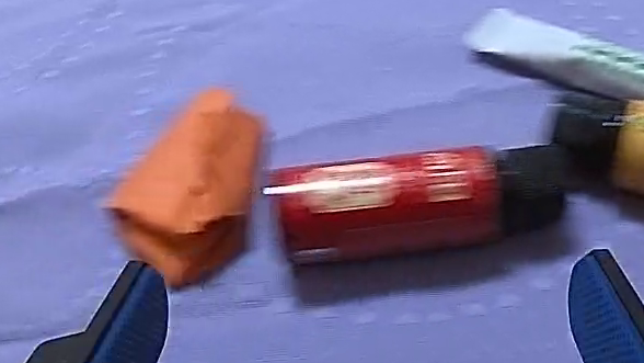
<question>what is distance between the red bottle near (433, 201) and the black cap near (530, 176)</question>
<answer>2.4 cm</answer>
<question>What does the red bottle near (433, 201) measure lengthwise?</question>
<answer>6.7 cm</answer>
<question>Grasp planning: width of the red bottle near (433, 201)?</question>
<answer>2.2 cm</answer>
